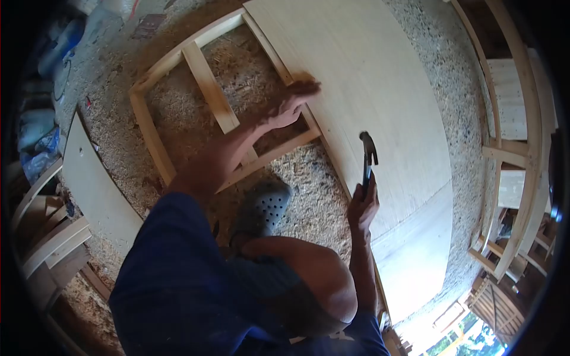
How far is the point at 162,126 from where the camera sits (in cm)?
51.5

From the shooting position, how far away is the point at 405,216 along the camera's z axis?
56.4cm

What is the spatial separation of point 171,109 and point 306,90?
449 millimetres

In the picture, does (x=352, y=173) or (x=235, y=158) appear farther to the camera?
(x=352, y=173)

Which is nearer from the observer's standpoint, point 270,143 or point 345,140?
point 345,140

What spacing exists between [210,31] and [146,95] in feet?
1.069

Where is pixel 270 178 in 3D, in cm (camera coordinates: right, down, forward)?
(-4.4, 0.9, 56.1)

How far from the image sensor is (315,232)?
0.631 m

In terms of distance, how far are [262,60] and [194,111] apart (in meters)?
0.275

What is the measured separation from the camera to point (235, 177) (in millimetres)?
495

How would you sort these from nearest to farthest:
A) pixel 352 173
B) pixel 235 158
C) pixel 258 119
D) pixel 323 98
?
pixel 235 158 < pixel 258 119 < pixel 323 98 < pixel 352 173

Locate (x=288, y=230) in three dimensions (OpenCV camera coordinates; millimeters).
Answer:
(13, 193, 617)

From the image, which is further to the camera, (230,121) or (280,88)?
(280,88)

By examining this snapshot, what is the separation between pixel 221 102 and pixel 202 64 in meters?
0.141

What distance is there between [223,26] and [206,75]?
0.613 ft

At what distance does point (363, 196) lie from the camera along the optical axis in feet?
1.413

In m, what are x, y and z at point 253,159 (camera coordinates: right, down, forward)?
(-0.086, -0.043, 0.489)

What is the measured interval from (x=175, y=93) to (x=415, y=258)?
1211 millimetres

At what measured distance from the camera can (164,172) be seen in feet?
1.531

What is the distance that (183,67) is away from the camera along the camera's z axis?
19.35 inches

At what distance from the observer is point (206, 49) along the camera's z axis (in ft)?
1.568

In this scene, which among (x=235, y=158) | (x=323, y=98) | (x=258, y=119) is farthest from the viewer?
(x=323, y=98)

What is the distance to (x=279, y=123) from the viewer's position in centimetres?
41.5
